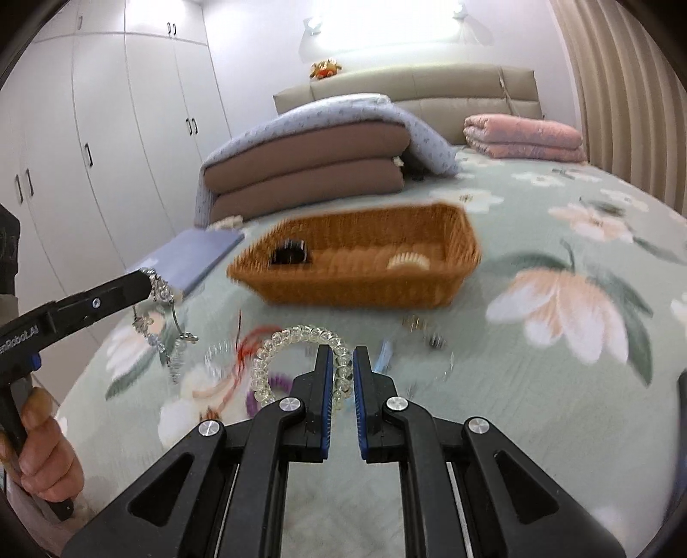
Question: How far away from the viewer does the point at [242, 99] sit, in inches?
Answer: It's 64.2 in away.

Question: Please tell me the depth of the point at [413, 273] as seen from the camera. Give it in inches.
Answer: I'd estimate 8.6 in.

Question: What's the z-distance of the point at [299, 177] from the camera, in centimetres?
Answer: 69.7 cm from the camera.

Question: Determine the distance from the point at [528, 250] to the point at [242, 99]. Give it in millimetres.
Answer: That's roughly 2243 mm.

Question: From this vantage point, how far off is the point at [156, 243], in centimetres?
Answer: The point at [156, 243] sits about 117.0 cm away.

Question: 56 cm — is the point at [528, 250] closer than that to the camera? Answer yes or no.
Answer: yes

